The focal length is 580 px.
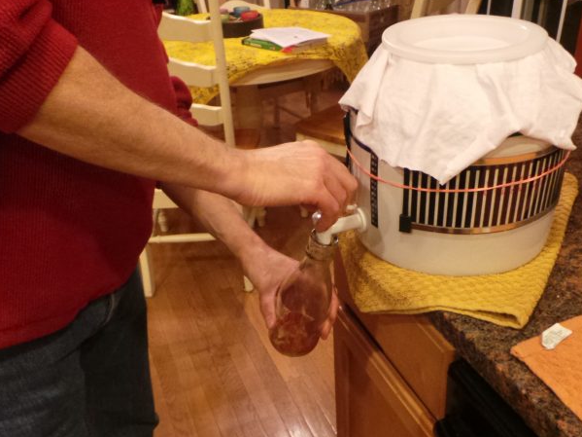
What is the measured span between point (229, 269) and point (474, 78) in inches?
68.0

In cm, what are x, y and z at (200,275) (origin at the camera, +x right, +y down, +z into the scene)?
(-34, 21, 218)

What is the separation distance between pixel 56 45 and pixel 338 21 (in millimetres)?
2265

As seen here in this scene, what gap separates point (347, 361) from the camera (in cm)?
95

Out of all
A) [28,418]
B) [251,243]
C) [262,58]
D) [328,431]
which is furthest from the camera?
[262,58]

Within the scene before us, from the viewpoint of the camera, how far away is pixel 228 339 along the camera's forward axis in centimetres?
187

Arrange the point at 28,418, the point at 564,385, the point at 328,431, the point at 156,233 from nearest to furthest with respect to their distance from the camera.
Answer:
the point at 564,385
the point at 28,418
the point at 328,431
the point at 156,233

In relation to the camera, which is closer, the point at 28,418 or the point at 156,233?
the point at 28,418

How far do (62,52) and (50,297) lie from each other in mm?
282

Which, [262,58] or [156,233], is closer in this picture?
[262,58]

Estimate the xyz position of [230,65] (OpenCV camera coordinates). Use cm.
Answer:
(-20, -50, 190)

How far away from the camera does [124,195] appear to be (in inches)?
26.3

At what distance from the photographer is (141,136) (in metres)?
0.47

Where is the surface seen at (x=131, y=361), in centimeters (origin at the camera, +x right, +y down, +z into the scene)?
(-24, 22, 89)

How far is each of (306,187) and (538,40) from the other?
29 cm

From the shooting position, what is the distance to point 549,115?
1.85 ft

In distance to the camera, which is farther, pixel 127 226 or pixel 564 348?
pixel 127 226

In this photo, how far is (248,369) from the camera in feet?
5.72

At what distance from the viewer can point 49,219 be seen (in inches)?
23.3

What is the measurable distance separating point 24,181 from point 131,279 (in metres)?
0.32

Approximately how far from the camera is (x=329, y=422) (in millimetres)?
1543

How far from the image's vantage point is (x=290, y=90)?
9.02 feet

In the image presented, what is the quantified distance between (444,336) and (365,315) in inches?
7.9
